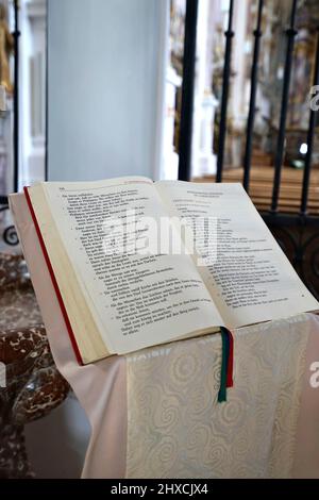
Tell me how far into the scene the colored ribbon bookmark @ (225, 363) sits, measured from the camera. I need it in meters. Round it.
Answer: 1.03 m
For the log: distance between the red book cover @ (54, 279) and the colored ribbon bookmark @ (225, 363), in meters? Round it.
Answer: 0.27 m
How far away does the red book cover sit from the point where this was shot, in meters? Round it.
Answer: 1.00 m
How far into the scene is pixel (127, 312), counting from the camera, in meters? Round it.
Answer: 0.99 m
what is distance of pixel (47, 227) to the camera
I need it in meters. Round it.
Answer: 1.04 m
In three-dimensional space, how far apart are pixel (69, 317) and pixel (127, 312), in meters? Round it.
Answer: 0.08 m
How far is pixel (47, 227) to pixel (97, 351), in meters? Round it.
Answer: 0.21 m
